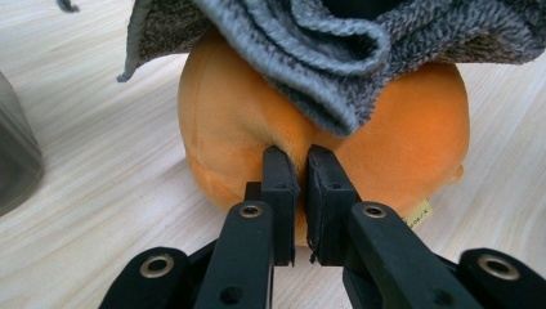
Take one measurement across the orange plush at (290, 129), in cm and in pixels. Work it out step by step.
Physical size ≈ 11.4 cm
Endpoints: (179, 113), (463, 155)
Size in the image = √((463 − 179)² + (155 − 113)²) = 287 px
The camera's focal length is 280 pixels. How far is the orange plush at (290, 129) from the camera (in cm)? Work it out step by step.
Depth = focal length × physical size / size in the image = 280 × 11.4 / 287 = 11.1 cm
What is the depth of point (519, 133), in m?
0.211
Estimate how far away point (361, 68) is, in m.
0.084
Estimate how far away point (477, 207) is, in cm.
17.2
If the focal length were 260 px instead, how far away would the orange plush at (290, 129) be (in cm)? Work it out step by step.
Depth = focal length × physical size / size in the image = 260 × 11.4 / 287 = 10.3 cm
